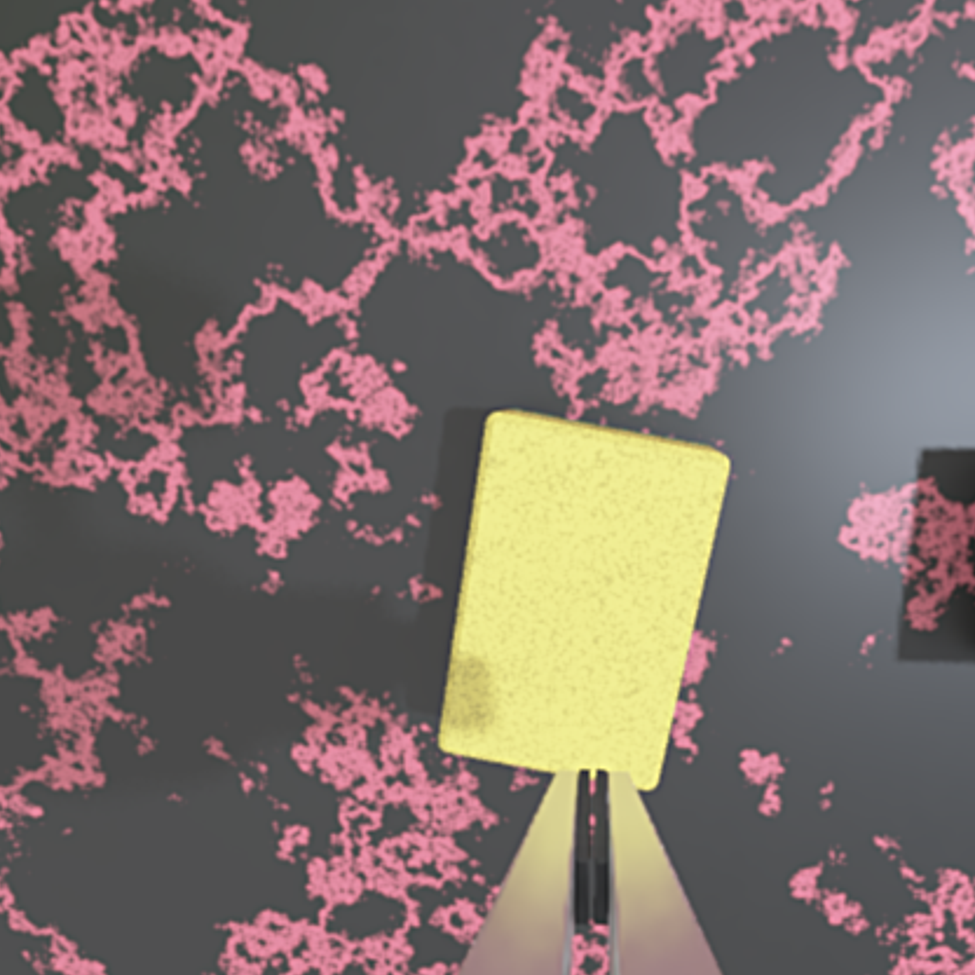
Query: what move, relative to the hand itself, reaches the sponge seen at (x=580, y=594)
(in centimetres) Answer in a sentence.
Result: For the tool tip to get to the sponge seen at (x=580, y=594), move it 0.4 cm left, 1.9 cm up and 5.6 cm forward.
Query: What's the hand-relative offset to the point at (x=952, y=404)? (in centimetres) Answer in a sentence.
Result: Reaching the point at (x=952, y=404) means the fingers travel 9.6 cm right, 6.4 cm up and 8.3 cm forward.
Query: By how much should the gripper move forward to bring its tips level with the point at (x=943, y=308)? (in centimetres) Answer in a sentence.
Result: In the pointing direction, the distance still to close between the jaws and the point at (x=943, y=308) is 8.3 cm.
Query: Lateral offset direction of the point at (x=943, y=308) relative to the TCP: left or right? Answer in a sentence.
Result: Relative to the end effector, the point at (x=943, y=308) falls on the right.
